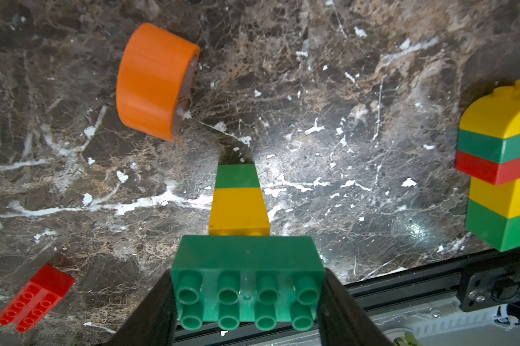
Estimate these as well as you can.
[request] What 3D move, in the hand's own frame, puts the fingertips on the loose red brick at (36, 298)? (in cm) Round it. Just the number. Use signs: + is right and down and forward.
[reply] -20, 10, 5
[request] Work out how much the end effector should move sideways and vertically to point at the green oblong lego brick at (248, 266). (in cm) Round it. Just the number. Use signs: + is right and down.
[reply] 0, -2
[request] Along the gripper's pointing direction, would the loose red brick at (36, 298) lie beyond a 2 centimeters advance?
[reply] Yes.
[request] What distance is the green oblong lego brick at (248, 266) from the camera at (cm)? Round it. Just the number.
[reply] 8
